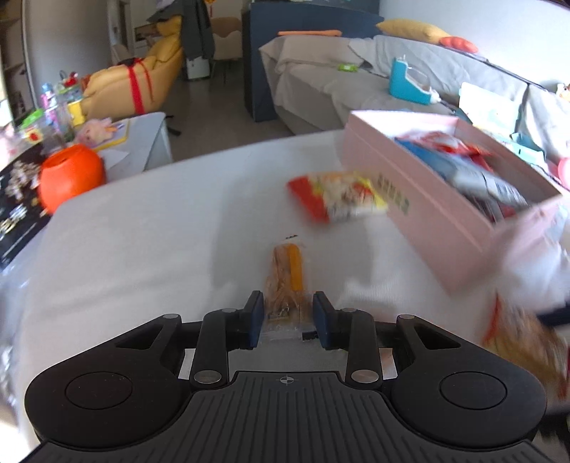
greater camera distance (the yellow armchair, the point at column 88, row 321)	yellow armchair
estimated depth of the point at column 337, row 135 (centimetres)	36.8
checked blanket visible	No
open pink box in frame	Yes
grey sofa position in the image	column 356, row 82
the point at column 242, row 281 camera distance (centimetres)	18.3
